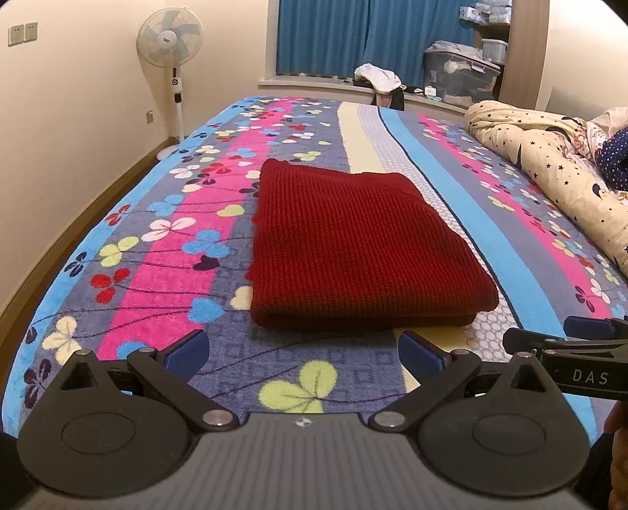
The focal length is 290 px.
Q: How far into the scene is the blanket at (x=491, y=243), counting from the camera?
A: The camera is 444 millimeters from the blanket at (x=491, y=243).
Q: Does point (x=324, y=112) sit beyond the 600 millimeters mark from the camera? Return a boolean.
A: true
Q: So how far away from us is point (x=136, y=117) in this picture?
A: About 1482 millimeters.
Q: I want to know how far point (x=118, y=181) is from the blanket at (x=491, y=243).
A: About 1819 millimeters, straight-line.
